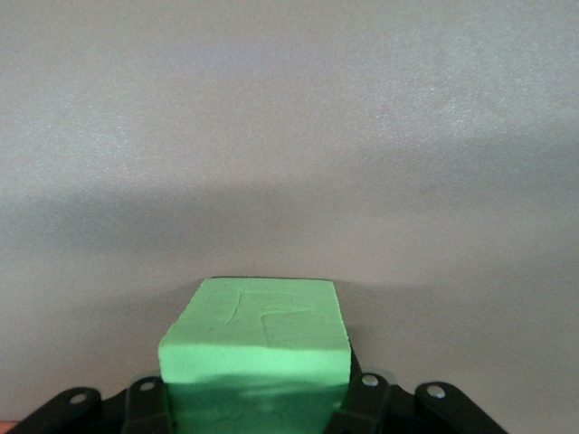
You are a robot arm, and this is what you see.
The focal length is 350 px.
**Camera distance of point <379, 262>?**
163 mm

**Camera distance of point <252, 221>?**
161 mm

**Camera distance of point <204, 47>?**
149 mm

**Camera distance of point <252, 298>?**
138 mm

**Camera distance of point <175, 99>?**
153 mm

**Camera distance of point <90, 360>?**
177 mm

